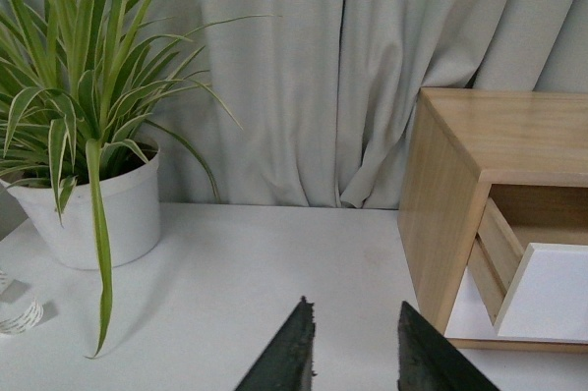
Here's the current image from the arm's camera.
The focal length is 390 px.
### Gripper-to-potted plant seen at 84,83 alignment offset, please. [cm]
21.8 centimeters left, 1.7 centimeters up

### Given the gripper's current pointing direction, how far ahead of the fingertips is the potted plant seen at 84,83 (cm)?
30.2 centimeters

